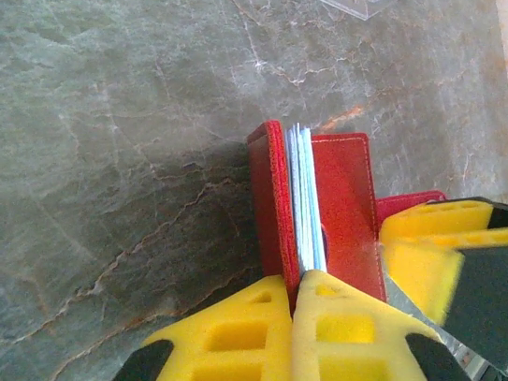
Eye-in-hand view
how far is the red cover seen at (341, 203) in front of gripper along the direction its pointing Something like 9.3 cm.
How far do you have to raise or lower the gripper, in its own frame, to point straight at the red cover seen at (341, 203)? Move 3.3 cm down.
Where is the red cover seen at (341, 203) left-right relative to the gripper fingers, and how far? My estimate is 2.2 cm right.
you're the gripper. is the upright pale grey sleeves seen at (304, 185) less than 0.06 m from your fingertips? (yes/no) yes
